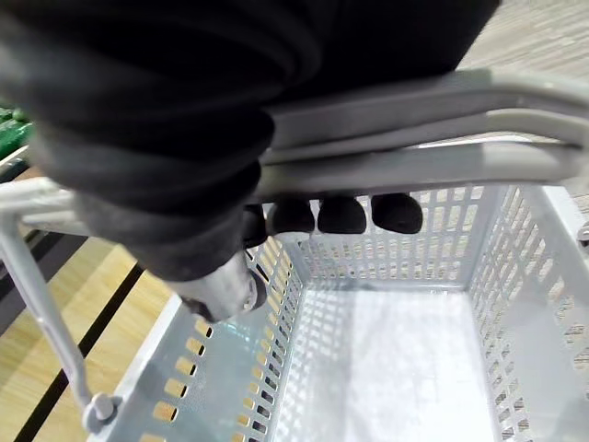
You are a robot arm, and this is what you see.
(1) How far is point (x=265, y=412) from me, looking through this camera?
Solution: 29.7 cm
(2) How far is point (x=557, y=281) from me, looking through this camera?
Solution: 15.6 cm
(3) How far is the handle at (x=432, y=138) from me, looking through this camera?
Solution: 7.2 cm
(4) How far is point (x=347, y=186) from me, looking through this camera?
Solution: 8.2 cm
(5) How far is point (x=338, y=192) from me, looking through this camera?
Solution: 8.6 cm
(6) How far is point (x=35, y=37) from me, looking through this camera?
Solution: 3.7 cm
